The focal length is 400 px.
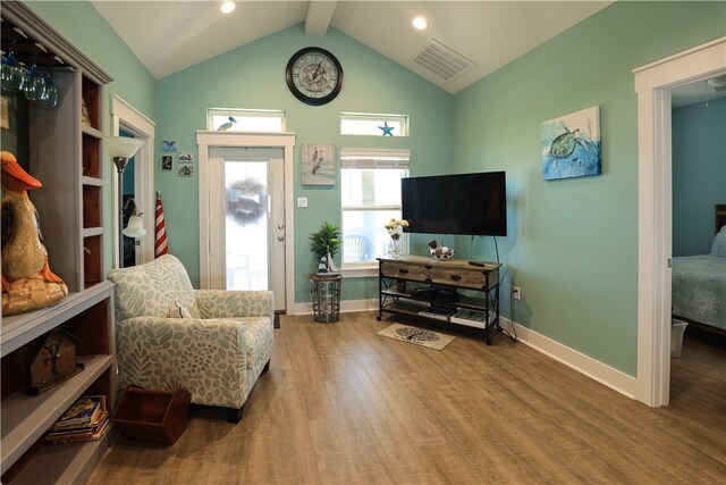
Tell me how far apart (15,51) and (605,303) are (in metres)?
3.47

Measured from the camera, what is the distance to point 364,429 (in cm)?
215

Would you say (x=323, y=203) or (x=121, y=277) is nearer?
(x=121, y=277)

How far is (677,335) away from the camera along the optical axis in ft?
10.3

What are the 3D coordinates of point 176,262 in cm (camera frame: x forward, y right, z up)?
(285, -134, -15)

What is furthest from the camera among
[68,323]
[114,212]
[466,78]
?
[466,78]

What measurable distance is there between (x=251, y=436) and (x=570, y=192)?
274 cm

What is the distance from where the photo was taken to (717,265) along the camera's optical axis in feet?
12.6

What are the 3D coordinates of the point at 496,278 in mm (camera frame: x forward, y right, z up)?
(3779, 1268, -345)

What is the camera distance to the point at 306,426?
2189 millimetres

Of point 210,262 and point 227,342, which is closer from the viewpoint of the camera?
point 227,342

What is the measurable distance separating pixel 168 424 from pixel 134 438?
22 cm

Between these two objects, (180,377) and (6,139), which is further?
(180,377)

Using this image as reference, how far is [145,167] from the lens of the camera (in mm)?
3850

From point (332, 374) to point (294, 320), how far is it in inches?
57.4

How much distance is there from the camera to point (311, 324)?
4.14 metres

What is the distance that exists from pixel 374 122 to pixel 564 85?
2148 mm

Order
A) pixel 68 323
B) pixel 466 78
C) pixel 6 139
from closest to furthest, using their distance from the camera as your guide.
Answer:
1. pixel 6 139
2. pixel 68 323
3. pixel 466 78

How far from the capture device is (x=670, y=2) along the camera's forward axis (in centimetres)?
224

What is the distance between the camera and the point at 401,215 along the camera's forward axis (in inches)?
186

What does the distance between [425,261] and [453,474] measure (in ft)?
7.58

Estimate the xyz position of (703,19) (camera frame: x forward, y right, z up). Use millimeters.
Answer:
(2074, 1779, 1161)

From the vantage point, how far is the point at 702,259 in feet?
14.0
